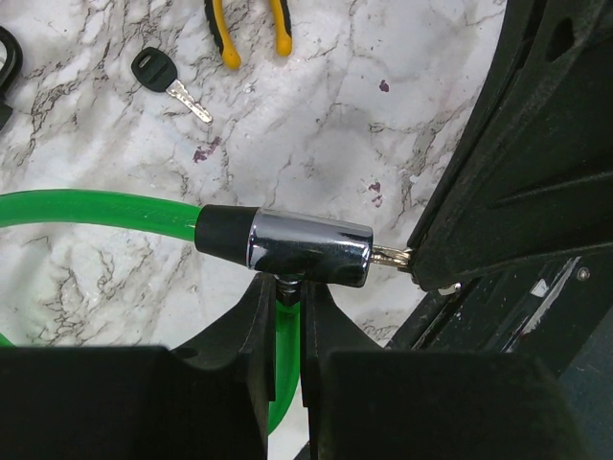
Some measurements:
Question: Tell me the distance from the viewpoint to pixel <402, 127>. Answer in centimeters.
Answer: 29.9 cm, roughly.

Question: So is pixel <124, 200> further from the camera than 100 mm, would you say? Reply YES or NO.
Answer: YES

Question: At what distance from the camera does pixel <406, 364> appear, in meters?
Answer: It's 0.033 m away.

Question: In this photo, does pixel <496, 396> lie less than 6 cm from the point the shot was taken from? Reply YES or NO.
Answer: YES

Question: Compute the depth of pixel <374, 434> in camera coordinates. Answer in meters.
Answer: Its depth is about 0.030 m.

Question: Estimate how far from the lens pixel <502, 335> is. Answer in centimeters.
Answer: Pixel <502, 335> sits about 32.9 cm away.

